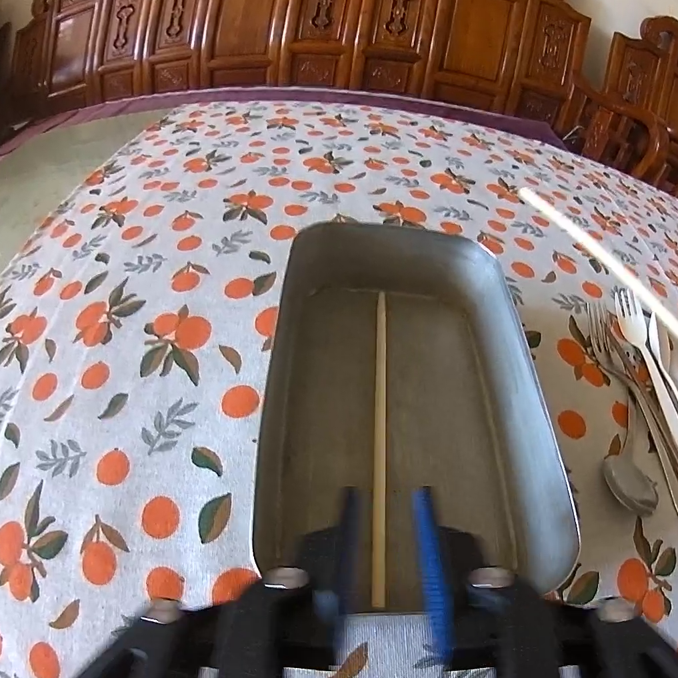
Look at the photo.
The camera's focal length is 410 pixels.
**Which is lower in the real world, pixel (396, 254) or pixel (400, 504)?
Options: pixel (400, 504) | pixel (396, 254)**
pixel (400, 504)

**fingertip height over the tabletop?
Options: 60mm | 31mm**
60mm

